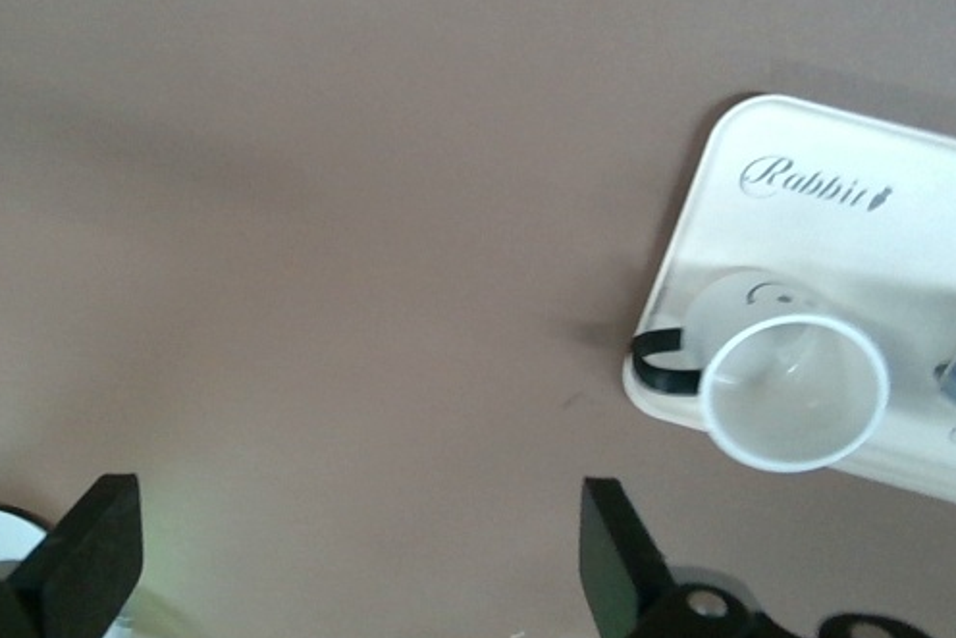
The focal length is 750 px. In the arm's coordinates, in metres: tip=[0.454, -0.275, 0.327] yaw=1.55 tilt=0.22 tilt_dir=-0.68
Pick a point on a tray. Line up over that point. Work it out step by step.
Tray: at (891, 216)
Where the gripper would land: (462, 195)
Error right in the image ~ 0.262 m
Error up in the image ~ -0.009 m
Image right, in the arm's axes = (cos(yaw), sin(yaw)) = (cos(1.55), sin(1.55)) = (0.021, 1.000)
Image up, in the arm's axes = (-sin(yaw), cos(yaw)) = (-1.000, 0.021)
Move = error right * image right + error up * image up = 0.262 * (0.021, 1.000) + (-0.009) * (-1.000, 0.021) = (0.015, 0.262) m
Target = tip + move = (0.454, -0.275) + (0.015, 0.262) = (0.469, -0.013) m
Distance to move = sqrt(0.015**2 + 0.262**2) = 0.262 m
Lined up before the move (within 0.02 m)? 0.262 >= 0.02, so no
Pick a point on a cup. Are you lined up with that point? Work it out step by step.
Cup: at (793, 382)
Where the gripper would land: (462, 195)
Error right in the image ~ 0.219 m
Error up in the image ~ -0.121 m
Image right, in the arm's axes = (cos(yaw), sin(yaw)) = (cos(1.55), sin(1.55)) = (0.021, 1.000)
Image up, in the arm's axes = (-sin(yaw), cos(yaw)) = (-1.000, 0.021)
Move = error right * image right + error up * image up = 0.219 * (0.021, 1.000) + (-0.121) * (-1.000, 0.021) = (0.126, 0.216) m
Target = tip + move = (0.454, -0.275) + (0.126, 0.216) = (0.580, -0.059) m
Distance to move = sqrt(0.126**2 + 0.216**2) = 0.250 m
Lined up (within 0.02 m)? 0.250 >= 0.02, so no
